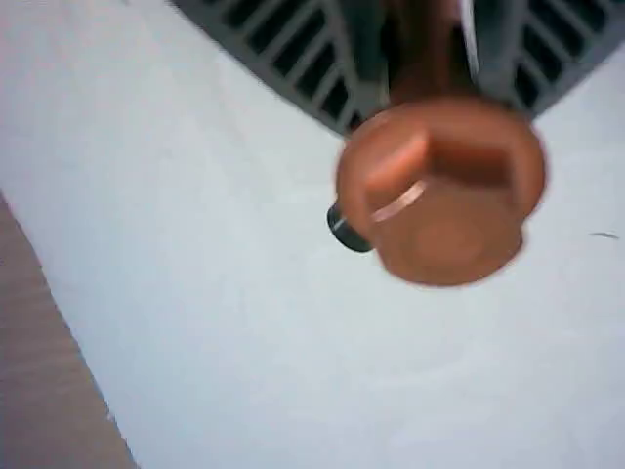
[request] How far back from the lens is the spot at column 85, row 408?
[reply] About 0.212 metres.
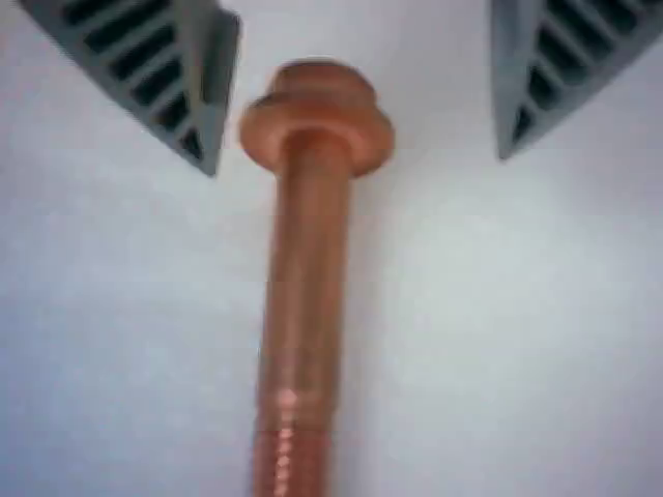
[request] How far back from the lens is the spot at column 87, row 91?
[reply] About 0.166 metres.
